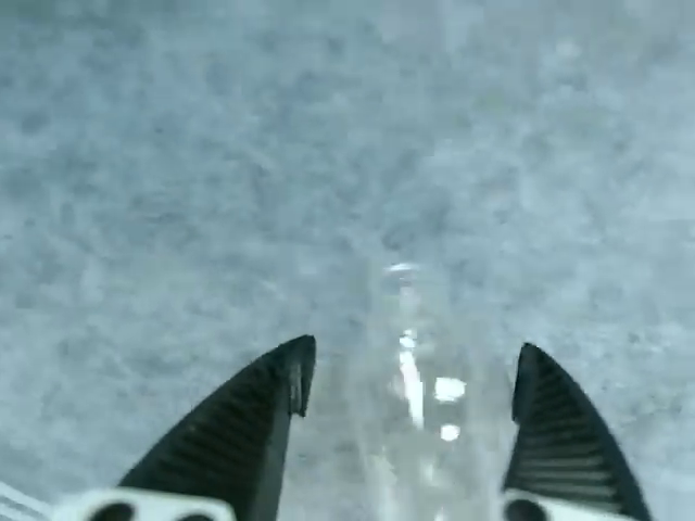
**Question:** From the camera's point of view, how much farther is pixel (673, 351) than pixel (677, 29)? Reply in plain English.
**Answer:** Taking pixel (677, 29) as the reference, pixel (673, 351) is farther away by 1.4 in.

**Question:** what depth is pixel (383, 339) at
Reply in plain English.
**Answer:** The range from the camera to pixel (383, 339) is 5.7 in.

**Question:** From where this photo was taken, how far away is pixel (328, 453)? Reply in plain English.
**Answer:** The distance from the camera to pixel (328, 453) is 6.5 in.

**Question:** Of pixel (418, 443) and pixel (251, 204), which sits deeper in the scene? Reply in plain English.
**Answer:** Between pixel (418, 443) and pixel (251, 204), the one lying at greater depth is pixel (418, 443).

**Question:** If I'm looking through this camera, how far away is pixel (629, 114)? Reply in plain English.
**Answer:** The camera's distance to pixel (629, 114) comes out to 4.4 in.

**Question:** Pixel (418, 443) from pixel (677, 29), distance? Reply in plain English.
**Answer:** The vector from pixel (418, 443) to pixel (677, 29) has a length of 5.2 in.

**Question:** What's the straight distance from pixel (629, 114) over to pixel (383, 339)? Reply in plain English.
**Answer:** The distance of pixel (629, 114) from pixel (383, 339) is about 3.3 in.

